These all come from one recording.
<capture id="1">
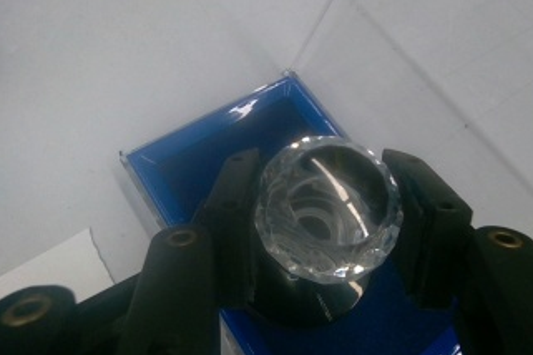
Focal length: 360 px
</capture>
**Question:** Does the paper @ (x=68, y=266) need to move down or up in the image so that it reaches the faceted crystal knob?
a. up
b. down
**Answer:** a.

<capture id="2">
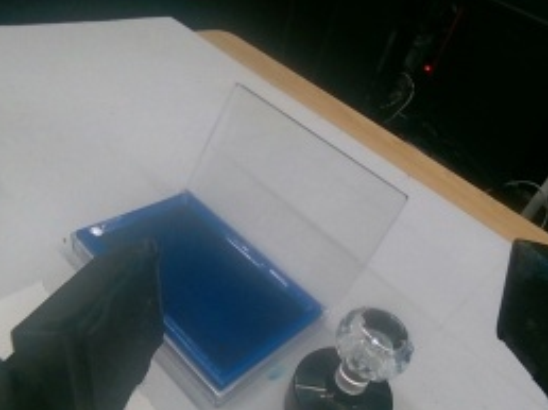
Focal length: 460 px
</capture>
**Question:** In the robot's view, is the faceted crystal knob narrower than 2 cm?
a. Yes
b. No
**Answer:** b.

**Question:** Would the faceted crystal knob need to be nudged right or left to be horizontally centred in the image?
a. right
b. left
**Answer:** b.

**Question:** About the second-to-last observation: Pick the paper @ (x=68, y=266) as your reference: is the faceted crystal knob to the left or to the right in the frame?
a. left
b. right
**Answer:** b.

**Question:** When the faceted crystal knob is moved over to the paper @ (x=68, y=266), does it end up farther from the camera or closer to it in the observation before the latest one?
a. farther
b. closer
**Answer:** a.

